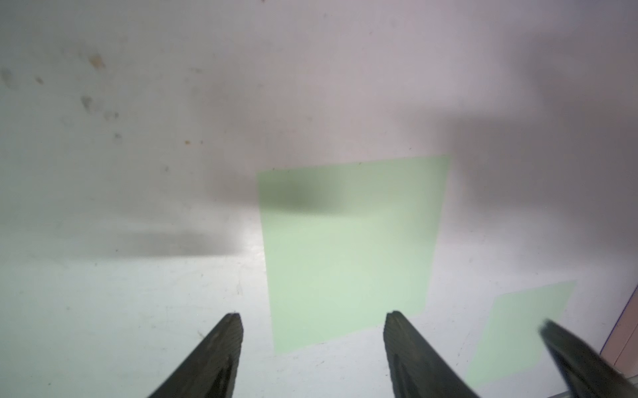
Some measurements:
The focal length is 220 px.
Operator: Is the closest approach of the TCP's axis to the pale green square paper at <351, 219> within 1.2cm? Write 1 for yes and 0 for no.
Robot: 0
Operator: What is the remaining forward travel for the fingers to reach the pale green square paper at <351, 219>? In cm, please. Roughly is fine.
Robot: 5
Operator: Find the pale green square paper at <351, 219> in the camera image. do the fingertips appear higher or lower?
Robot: lower
